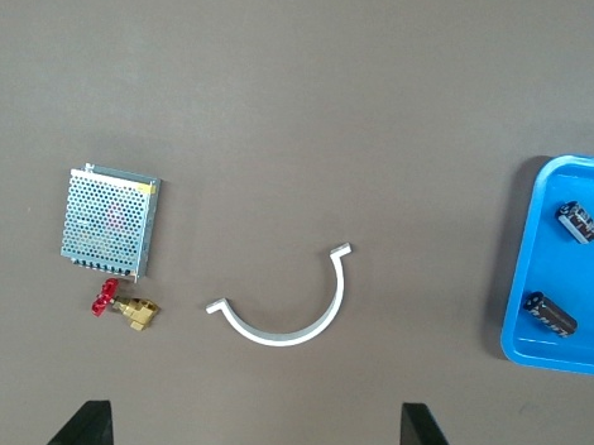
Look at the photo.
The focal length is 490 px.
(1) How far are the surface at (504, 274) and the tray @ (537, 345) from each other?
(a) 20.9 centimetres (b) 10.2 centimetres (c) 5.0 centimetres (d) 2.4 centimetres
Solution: b
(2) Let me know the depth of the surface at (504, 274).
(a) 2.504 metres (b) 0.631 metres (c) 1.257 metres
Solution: b
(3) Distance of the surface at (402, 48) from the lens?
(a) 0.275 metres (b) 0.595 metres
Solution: b
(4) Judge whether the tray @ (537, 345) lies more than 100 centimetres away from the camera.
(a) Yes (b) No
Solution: b
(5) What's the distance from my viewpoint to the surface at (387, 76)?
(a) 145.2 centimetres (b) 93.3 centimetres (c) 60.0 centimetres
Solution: c
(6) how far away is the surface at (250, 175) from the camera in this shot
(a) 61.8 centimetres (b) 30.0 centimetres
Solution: a
